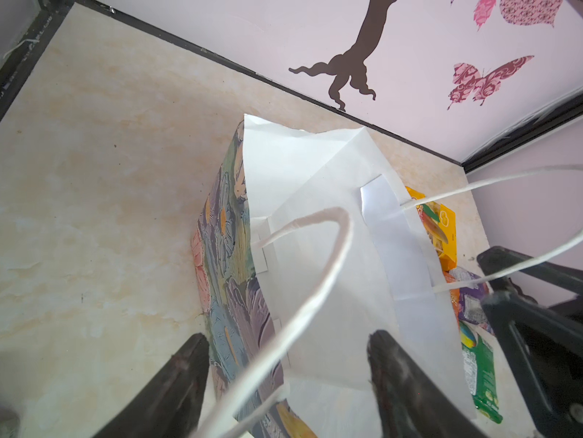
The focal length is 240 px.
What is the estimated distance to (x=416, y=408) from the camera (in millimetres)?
66

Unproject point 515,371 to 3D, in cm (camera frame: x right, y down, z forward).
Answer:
(12.7, 8.1, 14.5)

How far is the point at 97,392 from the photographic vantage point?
27.6cm

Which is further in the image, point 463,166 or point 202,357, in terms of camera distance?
point 463,166

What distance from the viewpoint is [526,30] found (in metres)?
0.53

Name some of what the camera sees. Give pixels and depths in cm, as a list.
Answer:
- paper bag [293, 171]: 20.6 cm

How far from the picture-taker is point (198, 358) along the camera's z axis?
8.8cm

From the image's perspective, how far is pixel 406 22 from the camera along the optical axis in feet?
1.66

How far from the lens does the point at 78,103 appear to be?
1.183ft

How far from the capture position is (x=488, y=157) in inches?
33.01

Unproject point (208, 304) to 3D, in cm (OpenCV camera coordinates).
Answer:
(-10.7, 10.2, 31.6)

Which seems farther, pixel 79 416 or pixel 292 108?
pixel 292 108

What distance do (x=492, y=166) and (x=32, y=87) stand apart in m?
1.17

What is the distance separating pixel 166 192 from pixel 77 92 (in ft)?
0.65

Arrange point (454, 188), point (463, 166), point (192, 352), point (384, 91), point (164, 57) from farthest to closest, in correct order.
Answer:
point (463, 166) → point (454, 188) → point (384, 91) → point (164, 57) → point (192, 352)

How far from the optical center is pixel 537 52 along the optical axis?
0.57m

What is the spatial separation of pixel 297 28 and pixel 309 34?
3.0 centimetres

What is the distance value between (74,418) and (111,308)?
0.335 ft
